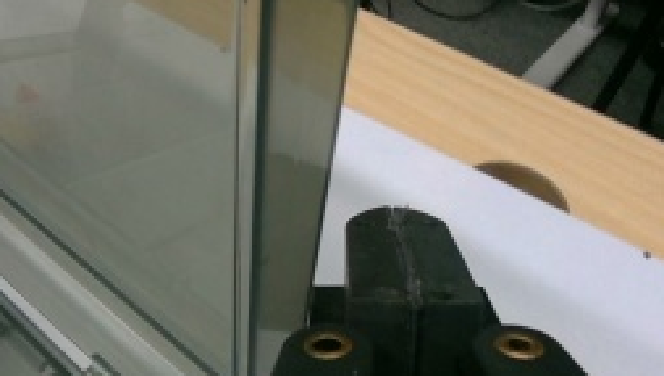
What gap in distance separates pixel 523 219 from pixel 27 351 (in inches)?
6.74

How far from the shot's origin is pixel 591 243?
7.95 inches

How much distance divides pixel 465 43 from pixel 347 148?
4.279 ft

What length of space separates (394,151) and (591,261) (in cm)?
8.5

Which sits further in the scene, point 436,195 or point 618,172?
point 618,172

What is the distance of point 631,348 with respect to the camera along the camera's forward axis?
0.578ft

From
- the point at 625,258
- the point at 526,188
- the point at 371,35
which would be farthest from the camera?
the point at 371,35

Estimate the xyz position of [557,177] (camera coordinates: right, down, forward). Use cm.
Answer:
(10.4, -0.5, 26.2)

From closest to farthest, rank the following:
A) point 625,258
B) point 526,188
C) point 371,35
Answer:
point 625,258, point 526,188, point 371,35

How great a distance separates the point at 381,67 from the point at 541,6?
4.708 ft

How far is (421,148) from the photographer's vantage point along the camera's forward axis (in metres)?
0.233

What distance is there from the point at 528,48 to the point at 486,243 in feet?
4.485

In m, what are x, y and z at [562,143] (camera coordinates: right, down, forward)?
(0.112, -0.021, 0.277)

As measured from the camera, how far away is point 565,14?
1549mm

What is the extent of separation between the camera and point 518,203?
21.4 cm

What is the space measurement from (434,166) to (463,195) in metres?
0.017

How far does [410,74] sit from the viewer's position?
306mm

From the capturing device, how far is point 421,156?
0.754 ft

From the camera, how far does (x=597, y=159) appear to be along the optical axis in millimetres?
270

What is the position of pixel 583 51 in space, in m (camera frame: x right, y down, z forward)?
(0.625, -0.338, 1.423)

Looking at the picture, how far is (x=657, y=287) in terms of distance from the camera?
19.0cm

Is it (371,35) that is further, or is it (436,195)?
(371,35)
